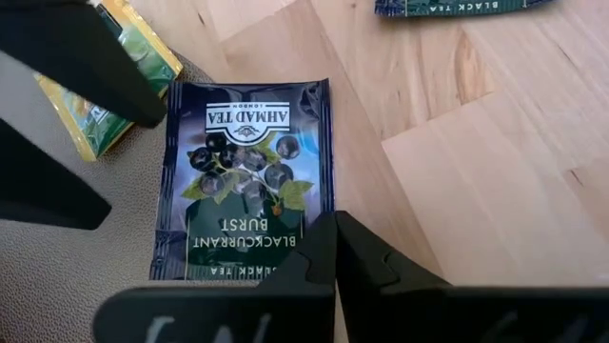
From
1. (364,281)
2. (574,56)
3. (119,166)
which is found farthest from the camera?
(119,166)

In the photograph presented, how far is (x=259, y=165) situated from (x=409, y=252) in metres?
0.06

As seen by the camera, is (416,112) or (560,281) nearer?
(560,281)

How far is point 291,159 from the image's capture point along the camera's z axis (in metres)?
0.10

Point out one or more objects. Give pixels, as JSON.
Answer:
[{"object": "yellow-green packet", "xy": [105, 113]}]

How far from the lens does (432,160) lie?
0.329 feet

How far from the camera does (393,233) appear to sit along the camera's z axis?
0.10 m

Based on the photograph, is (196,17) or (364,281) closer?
(364,281)

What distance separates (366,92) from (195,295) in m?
0.09

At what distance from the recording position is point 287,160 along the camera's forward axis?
0.10 m

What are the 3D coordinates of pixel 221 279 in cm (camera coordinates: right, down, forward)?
(-2.8, 3.4, 9.9)

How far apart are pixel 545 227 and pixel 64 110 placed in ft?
0.63

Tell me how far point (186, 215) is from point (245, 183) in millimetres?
23

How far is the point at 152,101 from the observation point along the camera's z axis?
7.9 centimetres

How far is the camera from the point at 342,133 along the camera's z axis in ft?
0.36

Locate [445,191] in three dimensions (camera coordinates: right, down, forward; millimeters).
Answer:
(44, 5, 97)

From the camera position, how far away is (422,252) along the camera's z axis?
96mm

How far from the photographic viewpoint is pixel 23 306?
0.13 metres
